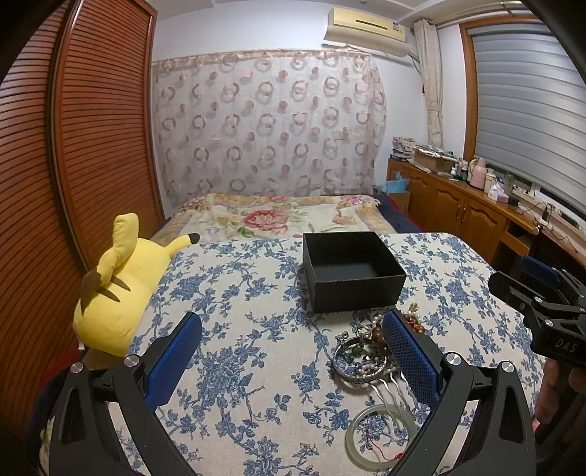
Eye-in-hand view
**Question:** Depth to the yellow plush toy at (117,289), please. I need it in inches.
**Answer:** Around 17.2 in.

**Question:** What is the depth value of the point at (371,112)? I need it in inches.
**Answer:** Around 73.7 in.

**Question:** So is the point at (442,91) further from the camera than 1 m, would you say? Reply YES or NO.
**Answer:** YES.

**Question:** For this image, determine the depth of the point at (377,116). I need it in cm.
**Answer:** Around 189.2 cm.

